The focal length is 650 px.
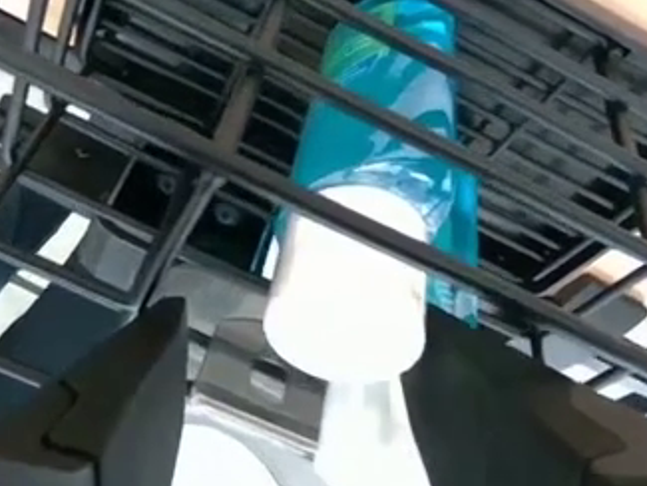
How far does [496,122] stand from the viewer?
17.1cm

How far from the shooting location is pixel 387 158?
0.336 ft

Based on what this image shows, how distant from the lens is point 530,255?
20.4cm

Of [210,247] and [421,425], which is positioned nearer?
[421,425]

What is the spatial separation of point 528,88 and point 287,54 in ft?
0.194

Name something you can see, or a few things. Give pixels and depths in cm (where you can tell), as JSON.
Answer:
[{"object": "white cap", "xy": [349, 291], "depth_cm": 8.8}, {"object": "black wire basket", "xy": [94, 92]}]

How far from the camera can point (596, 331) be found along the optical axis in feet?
0.294

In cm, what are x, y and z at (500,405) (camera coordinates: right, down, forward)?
(1.9, 1.8, 7.6)

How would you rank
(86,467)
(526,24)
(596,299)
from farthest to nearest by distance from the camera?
(596,299) → (526,24) → (86,467)

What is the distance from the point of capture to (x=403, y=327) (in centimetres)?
9.0

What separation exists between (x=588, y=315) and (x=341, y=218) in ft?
0.565

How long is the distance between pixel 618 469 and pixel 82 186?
14.5 centimetres

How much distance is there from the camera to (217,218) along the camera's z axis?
17.6 centimetres

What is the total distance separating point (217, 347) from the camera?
0.454 ft

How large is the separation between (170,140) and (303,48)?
0.314 feet

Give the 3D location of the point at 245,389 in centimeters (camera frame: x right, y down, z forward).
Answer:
(-1.7, 3.1, 13.7)

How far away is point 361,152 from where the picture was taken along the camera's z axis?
4.03 inches

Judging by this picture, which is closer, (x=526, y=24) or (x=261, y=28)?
(x=261, y=28)
